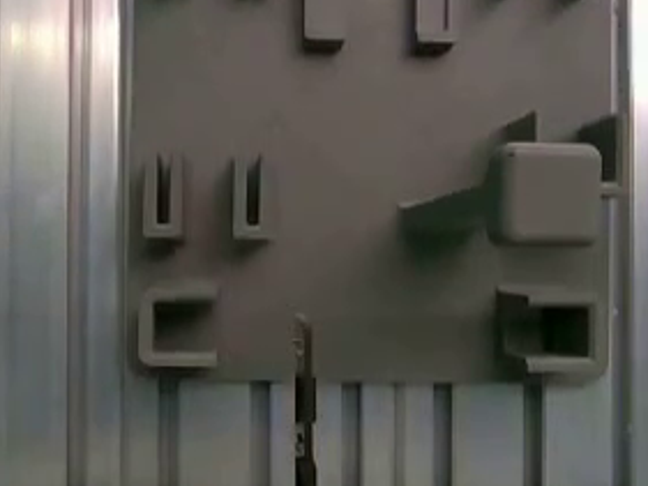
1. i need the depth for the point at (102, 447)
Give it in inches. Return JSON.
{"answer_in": 15.1}
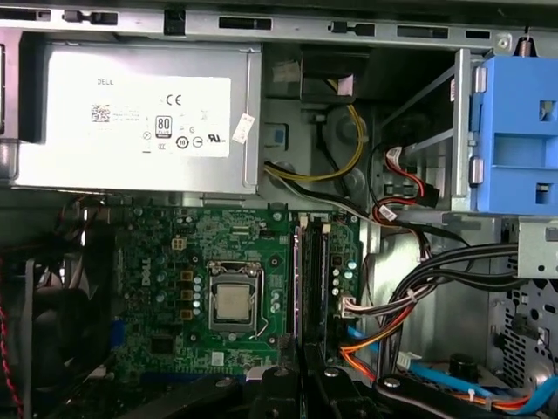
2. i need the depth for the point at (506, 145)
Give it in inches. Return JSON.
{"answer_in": 7.0}
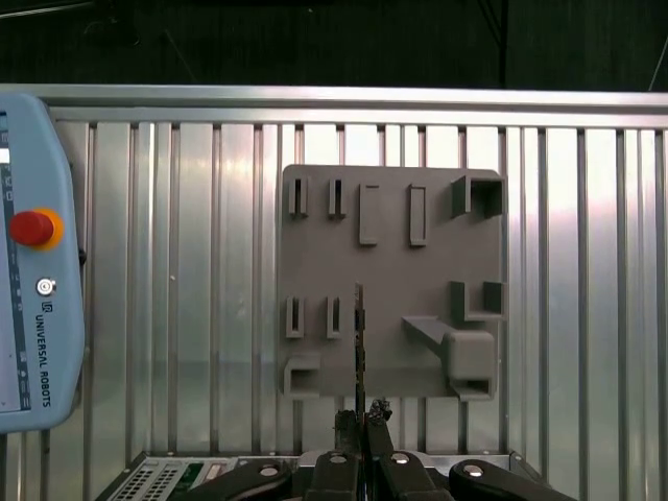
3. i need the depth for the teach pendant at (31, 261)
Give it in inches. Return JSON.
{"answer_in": 13.9}
